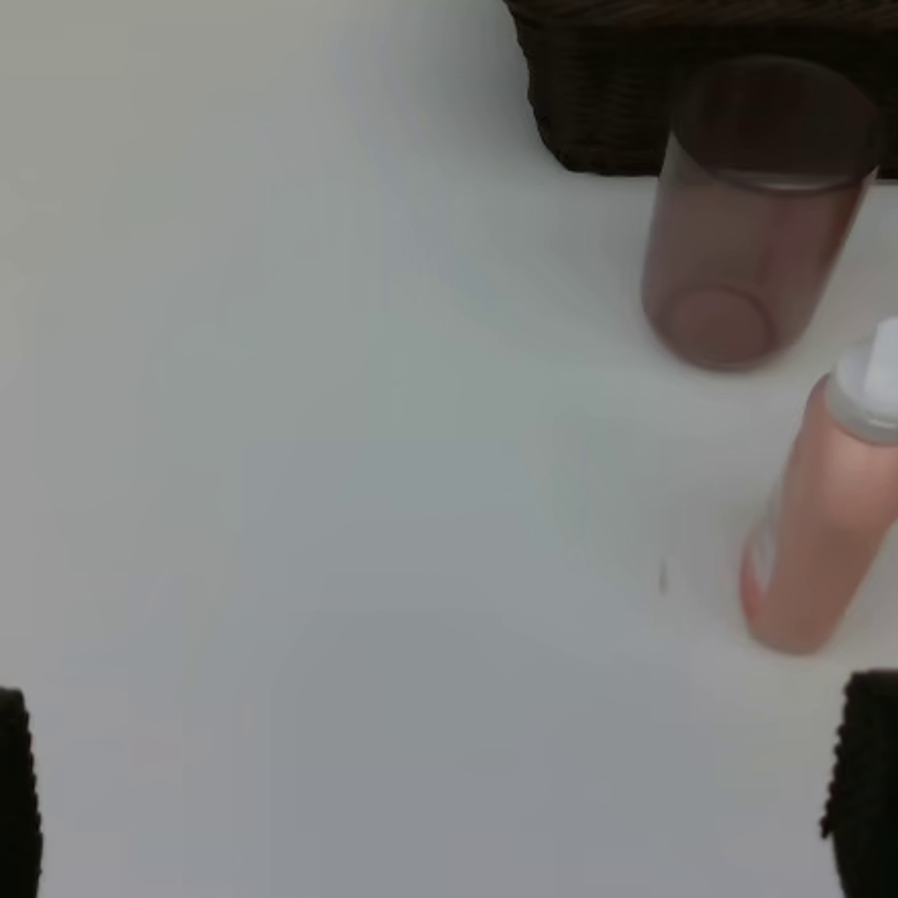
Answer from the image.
In standard image coordinates, where y grows downward, which of the cup or the pink bottle at (858,459) has the smaller y value?
the cup

If I flick the cup sideways toward whichever left-or-right border of the image is farthest, does it go right or left?
left

